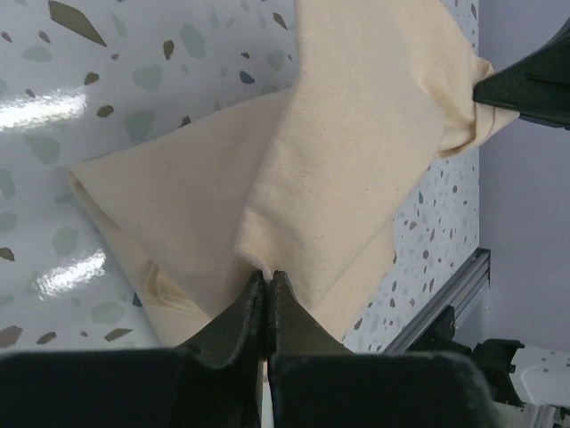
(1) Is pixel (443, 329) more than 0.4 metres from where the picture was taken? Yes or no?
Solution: yes
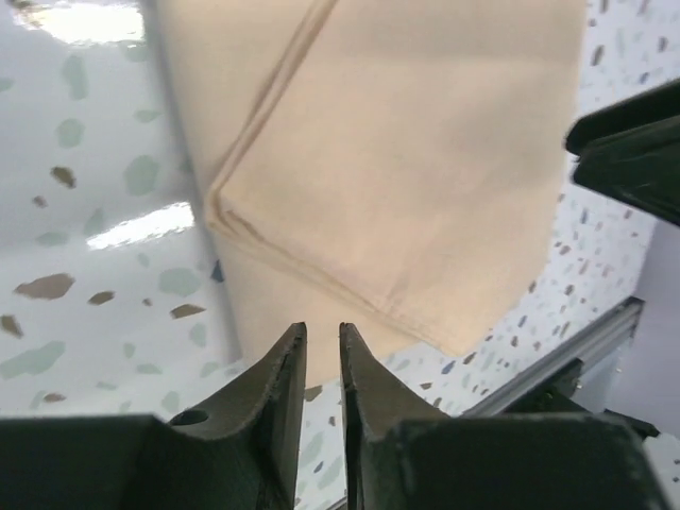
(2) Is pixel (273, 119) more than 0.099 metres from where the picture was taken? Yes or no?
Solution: yes
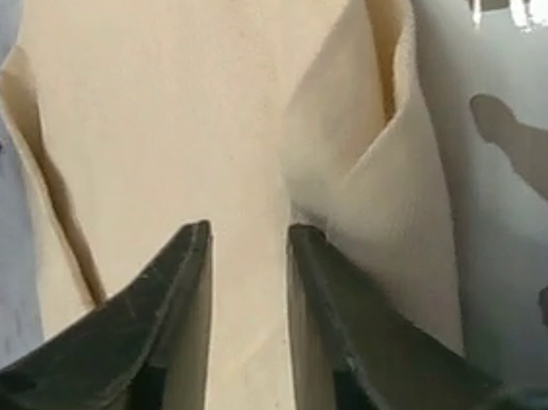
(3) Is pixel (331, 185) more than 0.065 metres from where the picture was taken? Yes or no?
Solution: yes
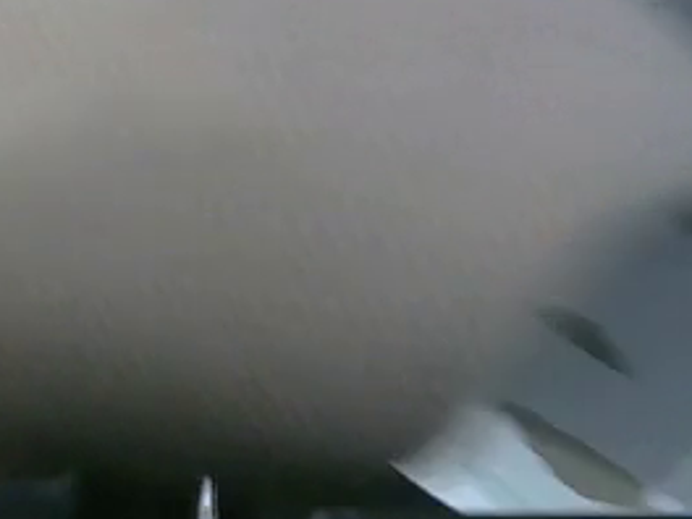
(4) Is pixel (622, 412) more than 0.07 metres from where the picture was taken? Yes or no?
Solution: yes
